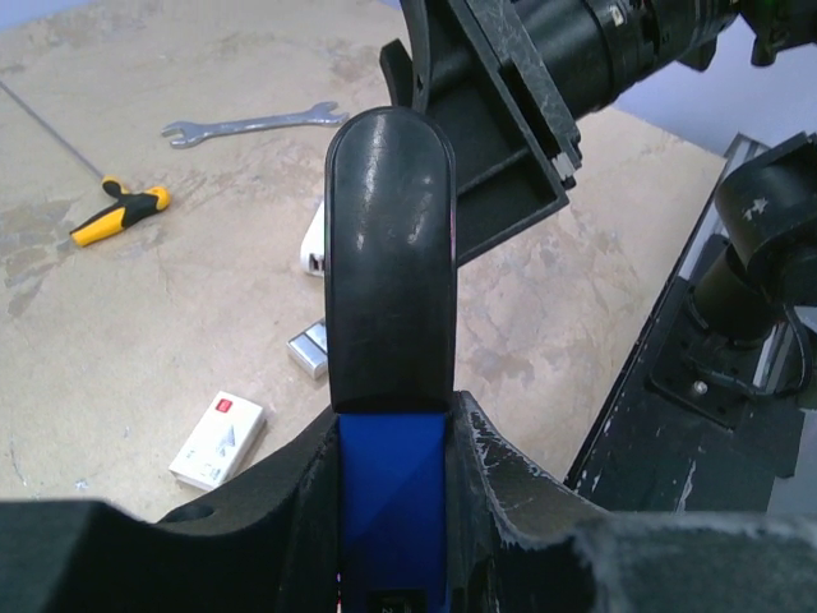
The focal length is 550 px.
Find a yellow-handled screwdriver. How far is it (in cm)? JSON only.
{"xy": [119, 215], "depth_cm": 41.6}
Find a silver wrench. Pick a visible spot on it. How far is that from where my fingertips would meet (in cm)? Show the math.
Where the fingertips would meet: at (406, 404), depth ≈ 14.8 cm
Silver wrench: at (252, 123), depth ≈ 52.3 cm
Forward = object depth - fingertip depth = 52.3 - 14.8 = 37.5 cm
Right of the fingertips ≈ -16.8 cm
Down from the fingertips ≈ -20.5 cm
Total distance = √(forward² + right² + down²) = √(37.5² + (-16.8)² + (-20.5)²) = 45.9 cm
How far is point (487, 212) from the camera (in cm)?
20.4
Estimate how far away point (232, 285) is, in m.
0.41
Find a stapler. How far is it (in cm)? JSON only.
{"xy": [387, 256], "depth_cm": 10.4}
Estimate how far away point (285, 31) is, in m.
0.64
